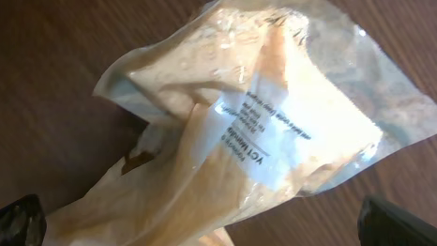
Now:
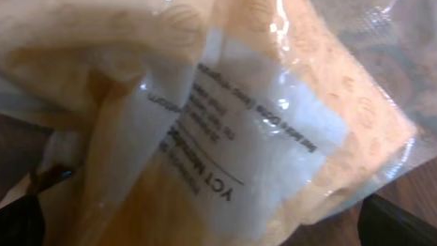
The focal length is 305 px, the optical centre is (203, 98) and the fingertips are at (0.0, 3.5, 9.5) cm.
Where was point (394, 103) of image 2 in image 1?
[363, 116]
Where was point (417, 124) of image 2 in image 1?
[382, 129]
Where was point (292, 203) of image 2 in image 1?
[296, 170]
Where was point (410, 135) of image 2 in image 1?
[378, 136]
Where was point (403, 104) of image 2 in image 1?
[371, 116]
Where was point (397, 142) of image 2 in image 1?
[365, 137]
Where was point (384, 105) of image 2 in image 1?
[355, 117]
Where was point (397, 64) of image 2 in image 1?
[363, 92]
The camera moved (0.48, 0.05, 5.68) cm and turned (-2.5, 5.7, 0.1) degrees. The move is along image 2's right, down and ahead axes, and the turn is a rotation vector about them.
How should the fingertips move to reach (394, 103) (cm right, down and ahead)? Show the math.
Same point in image 1: (363, 116)
Lens distortion: small
Without the rotation = (363, 116) rotated by (2.5, -5.7, -0.1) degrees = (326, 102)
Shift in x = 326 − 394 = -68 px
Pixels from centre = 326 − 203 = 123 px
Depth = (focal length × move right − pixels from centre × move ahead) ÷ shift = (305 × 0.48 − 123 × 5.68) ÷ (-68) = (146.4 − 698.64) ÷ (-68) = -552.24 ÷ (-68) = 8.1 cm
Right of the camera = (x − centre x) × depth ÷ focal length = (394 − 203) × 8.1 ÷ 305 = 5.1 cm
Down from the camera = (y − centre y) × depth ÷ focal length = (103 − 98) × 8.1 ÷ 305 = 0.1 cm
From the fingertips = (right, down, depth) − fingertips = (5.1, 0.1, 8.1) − (0.0, 3.5, 9.5) = (5.1, -3.4, -1.4) cm
Between the fingers? no
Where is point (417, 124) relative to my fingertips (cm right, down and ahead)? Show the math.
Same point in image 1: (382, 129)
Lens distortion: small
Without the rotation = (382, 129) rotated by (2.5, -5.7, -0.1) degrees = (343, 114)
Shift in x = 343 − 417 = -74 px
Pixels from centre = 343 − 203 = 140 px
Depth = (focal length × move right − pixels from centre × move ahead) ÷ shift = (305 × 0.48 − 140 × 5.68) ÷ (-74) = (146.4 − 795.2) ÷ (-74) = -648.8 ÷ (-74) = 8.8 cm
Right of the camera = (x − centre x) × depth ÷ focal length = (417 − 203) × 8.8 ÷ 305 = 6.2 cm
Down from the camera = (y − centre y) × depth ÷ focal length = (124 − 98) × 8.8 ÷ 305 = 0.8 cm
From the fingertips = (right, down, depth) − fingertips = (6.2, 0.8, 8.8) − (0.0, 3.5, 9.5) = (6.2, -2.7, -0.7) cm
Between the fingers? no
